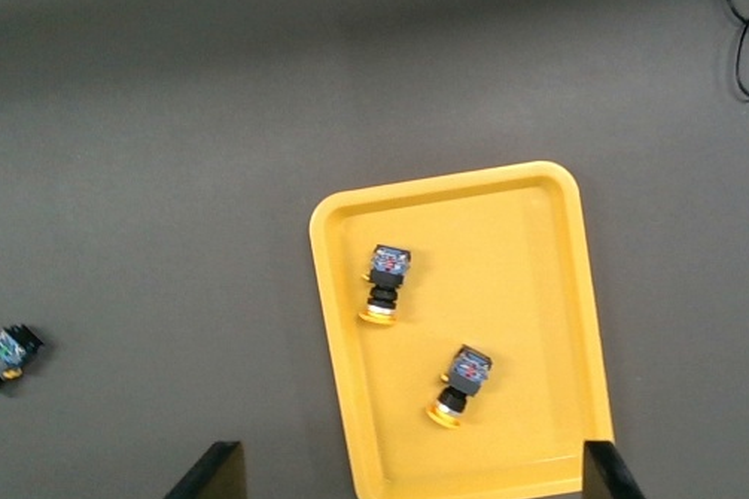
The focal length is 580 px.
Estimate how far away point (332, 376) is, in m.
0.611
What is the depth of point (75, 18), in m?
0.590
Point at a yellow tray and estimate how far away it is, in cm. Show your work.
Pixel: (498, 282)
Endpoints: (332, 361), (596, 320)
Apparent size = √((596 − 332)² + (361 − 320)²) = 267 px
Actual size ≈ 26.5 cm
Depth = focal length × actual size / apparent size = 580 × 26.5 / 267 = 57.6 cm
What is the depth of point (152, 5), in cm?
58.7
